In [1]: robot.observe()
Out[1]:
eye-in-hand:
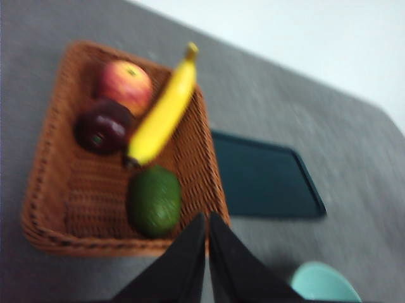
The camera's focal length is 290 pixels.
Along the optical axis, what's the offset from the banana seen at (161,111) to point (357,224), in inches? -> 6.5
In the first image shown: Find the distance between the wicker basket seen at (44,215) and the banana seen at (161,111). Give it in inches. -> 7.7
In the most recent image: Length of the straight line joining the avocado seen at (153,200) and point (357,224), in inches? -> 17.2
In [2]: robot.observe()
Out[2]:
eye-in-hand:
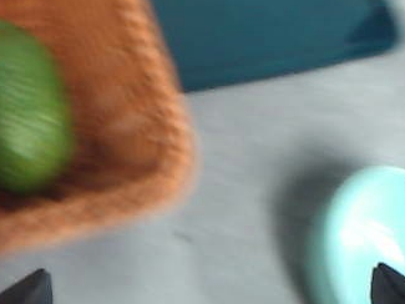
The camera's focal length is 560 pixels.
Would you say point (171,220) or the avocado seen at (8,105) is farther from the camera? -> point (171,220)
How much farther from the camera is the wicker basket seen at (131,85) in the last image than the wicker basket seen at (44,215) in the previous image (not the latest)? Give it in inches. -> 2.1
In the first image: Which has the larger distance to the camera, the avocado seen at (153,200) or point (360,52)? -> point (360,52)
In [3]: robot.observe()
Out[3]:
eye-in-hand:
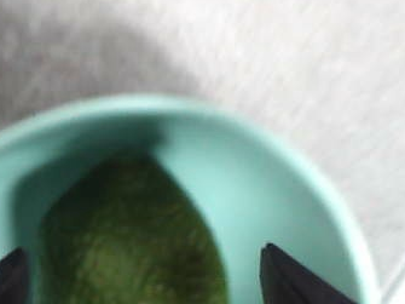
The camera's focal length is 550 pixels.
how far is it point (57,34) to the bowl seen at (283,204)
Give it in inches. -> 3.4
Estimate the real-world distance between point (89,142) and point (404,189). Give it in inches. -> 4.9
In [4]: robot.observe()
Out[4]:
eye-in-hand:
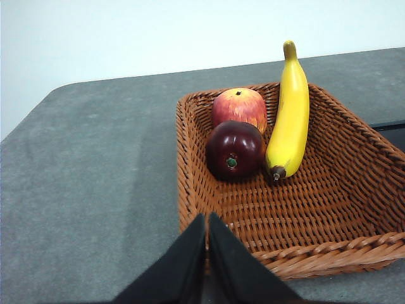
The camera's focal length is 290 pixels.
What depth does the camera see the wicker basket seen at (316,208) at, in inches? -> 10.9
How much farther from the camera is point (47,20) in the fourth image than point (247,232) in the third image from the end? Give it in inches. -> 10.1
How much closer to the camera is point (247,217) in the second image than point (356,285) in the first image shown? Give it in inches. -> 3.8
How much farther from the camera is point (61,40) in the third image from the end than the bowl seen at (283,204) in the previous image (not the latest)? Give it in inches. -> 6.3
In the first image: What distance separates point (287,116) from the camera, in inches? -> 26.9
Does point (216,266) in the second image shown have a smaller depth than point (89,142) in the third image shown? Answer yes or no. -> no
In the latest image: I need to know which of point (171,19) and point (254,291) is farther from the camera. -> point (171,19)
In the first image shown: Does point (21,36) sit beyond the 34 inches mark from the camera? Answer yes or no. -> no
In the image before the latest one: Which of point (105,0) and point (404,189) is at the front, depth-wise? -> point (105,0)
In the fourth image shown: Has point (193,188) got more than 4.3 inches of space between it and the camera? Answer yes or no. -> yes
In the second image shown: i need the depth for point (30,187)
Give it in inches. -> 10.4
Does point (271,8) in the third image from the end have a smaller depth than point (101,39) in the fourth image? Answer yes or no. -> yes
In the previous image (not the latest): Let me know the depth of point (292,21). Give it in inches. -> 7.5
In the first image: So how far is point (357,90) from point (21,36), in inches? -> 39.2
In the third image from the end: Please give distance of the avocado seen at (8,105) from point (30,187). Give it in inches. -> 1.6
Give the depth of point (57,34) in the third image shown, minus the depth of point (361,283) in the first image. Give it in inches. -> -11.6
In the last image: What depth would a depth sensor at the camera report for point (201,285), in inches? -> 4.3
